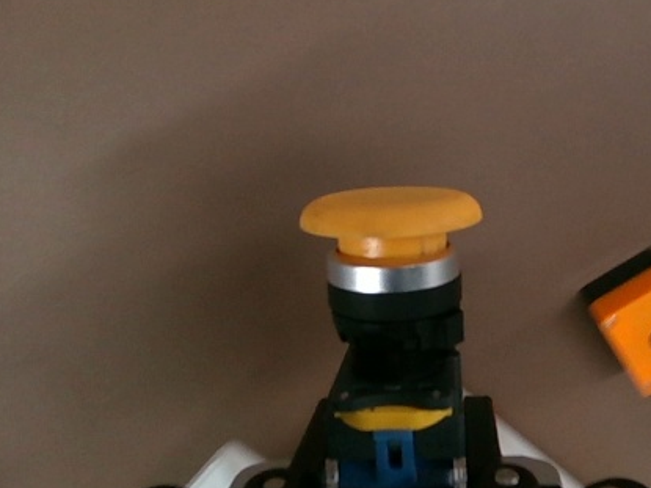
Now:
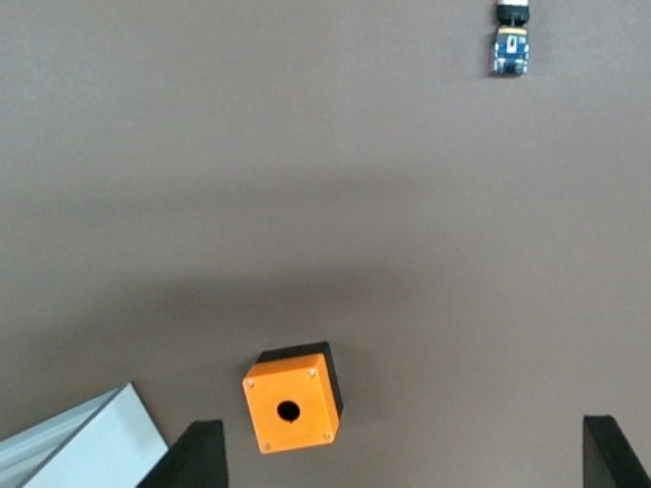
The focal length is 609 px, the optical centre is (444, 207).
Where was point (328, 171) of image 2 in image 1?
[592, 44]
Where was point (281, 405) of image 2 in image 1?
out of view
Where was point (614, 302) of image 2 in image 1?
out of view
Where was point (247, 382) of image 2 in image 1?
[607, 321]
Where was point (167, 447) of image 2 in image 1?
[511, 433]
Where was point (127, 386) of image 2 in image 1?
hidden
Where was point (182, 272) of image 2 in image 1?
[461, 235]
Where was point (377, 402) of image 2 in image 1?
out of view
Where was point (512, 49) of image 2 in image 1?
out of view
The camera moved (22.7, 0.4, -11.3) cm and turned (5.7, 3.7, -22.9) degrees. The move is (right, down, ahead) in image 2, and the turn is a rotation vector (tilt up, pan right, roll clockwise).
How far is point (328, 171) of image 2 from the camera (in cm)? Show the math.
Same point in image 1: (592, 44)
Lens distortion: small
Without the rotation = (592, 44) rotated by (-5.7, -3.7, 22.9) degrees = (588, 168)
Parallax in x = 588 - 328 = 260 px
Pixels from centre = 588 - 444 = 144 px
Depth = (focal length · move right - pixels from centre · move ahead) / parallax = (609 · 22.7 - 144 · (-11.3)) / 260 = (13824.3 - (-1627.2)) / 260 = 15451.5 / 260 = 59.4 cm
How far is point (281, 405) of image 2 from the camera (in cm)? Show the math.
Same point in image 1: out of view, so can't triangulate
Depth ≈ 57.5 cm
